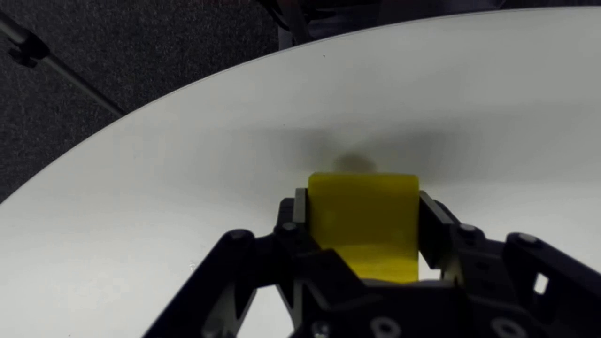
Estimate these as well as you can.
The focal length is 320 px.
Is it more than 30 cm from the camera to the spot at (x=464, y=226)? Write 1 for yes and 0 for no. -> 0
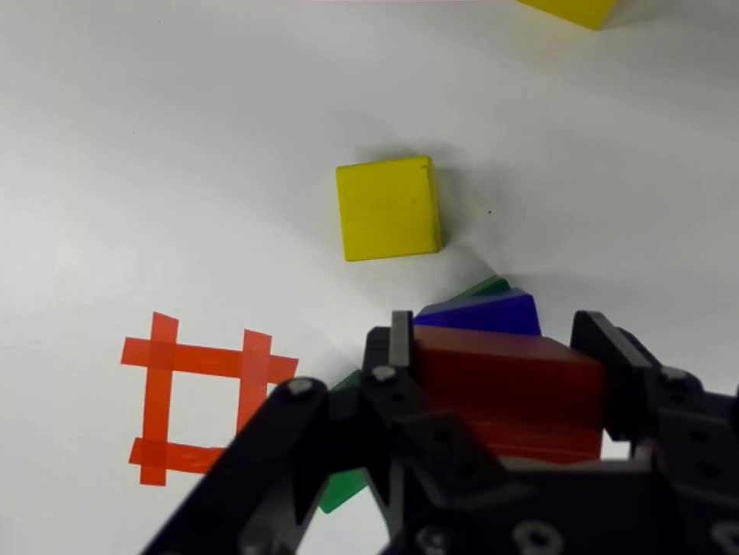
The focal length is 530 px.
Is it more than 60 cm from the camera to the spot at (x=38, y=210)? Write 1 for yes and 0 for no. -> 0
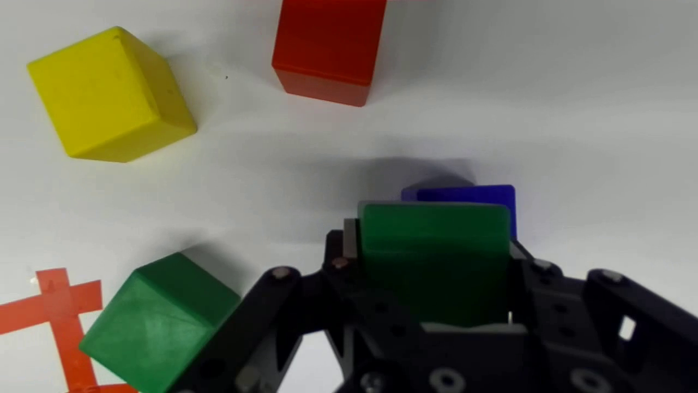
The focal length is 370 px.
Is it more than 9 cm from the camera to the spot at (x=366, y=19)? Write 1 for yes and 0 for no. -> 1
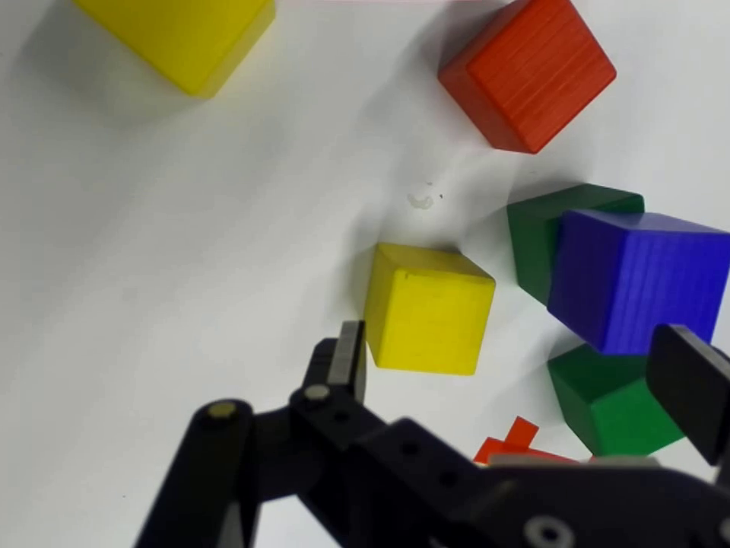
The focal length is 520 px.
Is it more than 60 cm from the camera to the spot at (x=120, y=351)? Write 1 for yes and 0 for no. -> 0
